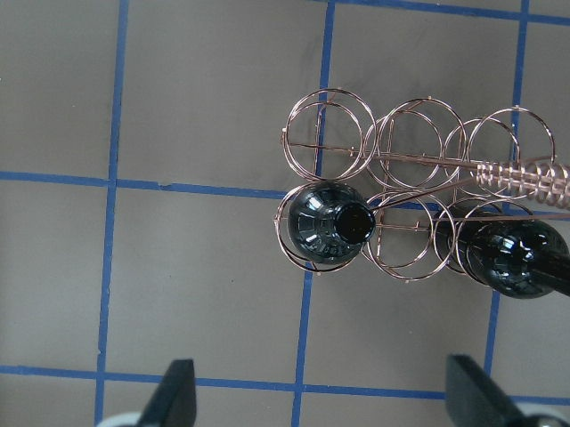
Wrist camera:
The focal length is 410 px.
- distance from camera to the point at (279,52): 48.9 centimeters.
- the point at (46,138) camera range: 48.5 centimeters.
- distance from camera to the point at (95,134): 48.7 centimeters.
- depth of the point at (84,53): 48.1 centimeters.
